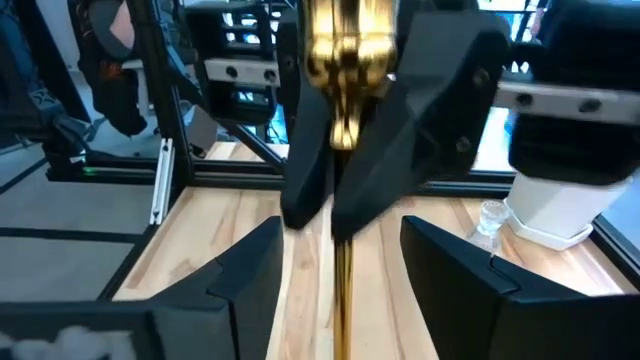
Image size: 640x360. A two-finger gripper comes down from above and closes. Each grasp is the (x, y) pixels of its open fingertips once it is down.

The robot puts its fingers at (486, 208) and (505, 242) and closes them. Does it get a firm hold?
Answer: Yes

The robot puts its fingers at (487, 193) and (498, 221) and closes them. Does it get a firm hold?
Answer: No

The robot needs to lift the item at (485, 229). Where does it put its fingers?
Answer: [[473, 213], [508, 236]]

